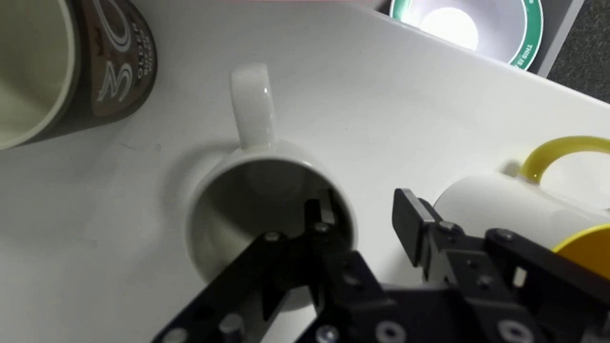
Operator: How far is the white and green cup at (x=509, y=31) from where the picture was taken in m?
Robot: 0.364
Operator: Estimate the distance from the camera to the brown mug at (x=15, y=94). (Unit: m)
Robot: 0.182
